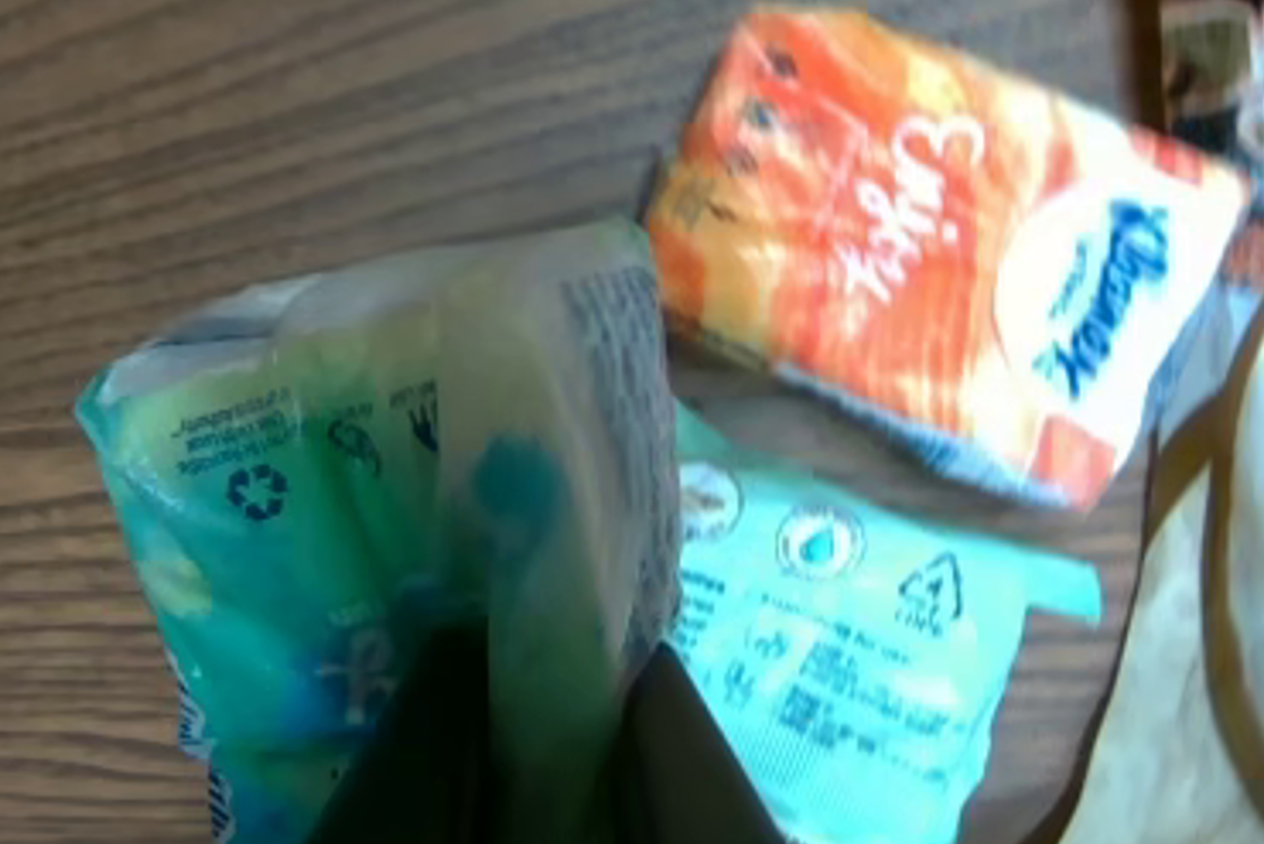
The estimated distance from the teal pack at (x=855, y=606) to the orange pack at (x=937, y=244) is 2 inches.
The real width of the orange pack at (x=937, y=244) is roughly 2 inches.
The photo places the teal pack at (x=855, y=606) at a depth of 6 inches.
From the lens, the orange pack at (x=937, y=244) is about 6 inches away.
Along its longest axis, the orange pack at (x=937, y=244) measures 3 inches.
